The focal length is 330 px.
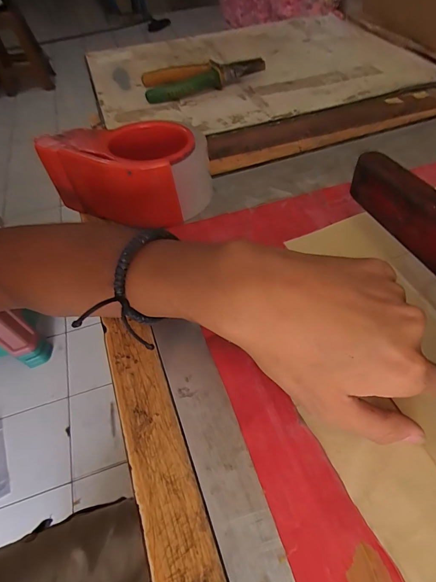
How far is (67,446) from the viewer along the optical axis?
109.1 centimetres

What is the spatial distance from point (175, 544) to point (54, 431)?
3.811 ft

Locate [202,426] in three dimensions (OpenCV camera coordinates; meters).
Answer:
(-0.009, 0.084, 0.193)

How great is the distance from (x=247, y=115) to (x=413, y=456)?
0.438 m

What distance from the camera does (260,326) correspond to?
0.153 m

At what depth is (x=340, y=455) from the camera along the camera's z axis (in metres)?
0.166

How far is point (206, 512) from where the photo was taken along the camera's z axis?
163 mm

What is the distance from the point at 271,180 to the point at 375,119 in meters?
0.199

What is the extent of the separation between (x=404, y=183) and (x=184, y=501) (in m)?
0.241

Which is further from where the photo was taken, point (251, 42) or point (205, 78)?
point (251, 42)

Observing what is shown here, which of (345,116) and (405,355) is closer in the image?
(405,355)

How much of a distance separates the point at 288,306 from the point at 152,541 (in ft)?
0.461

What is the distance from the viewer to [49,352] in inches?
55.13

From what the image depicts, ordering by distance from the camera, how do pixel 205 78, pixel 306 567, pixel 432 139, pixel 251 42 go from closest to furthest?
pixel 306 567, pixel 432 139, pixel 205 78, pixel 251 42

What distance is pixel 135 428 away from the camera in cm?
20.3

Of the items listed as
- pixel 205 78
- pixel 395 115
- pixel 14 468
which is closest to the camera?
pixel 395 115

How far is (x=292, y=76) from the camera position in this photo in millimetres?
523

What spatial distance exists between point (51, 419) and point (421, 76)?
133.6 centimetres

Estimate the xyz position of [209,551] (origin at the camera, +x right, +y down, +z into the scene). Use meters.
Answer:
(-0.004, 0.133, 0.153)

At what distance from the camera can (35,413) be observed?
3.898 ft

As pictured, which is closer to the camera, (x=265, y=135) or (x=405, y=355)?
(x=405, y=355)

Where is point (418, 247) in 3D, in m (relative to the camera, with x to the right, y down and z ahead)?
(0.138, -0.028, 0.213)

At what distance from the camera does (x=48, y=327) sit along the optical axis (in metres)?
1.357
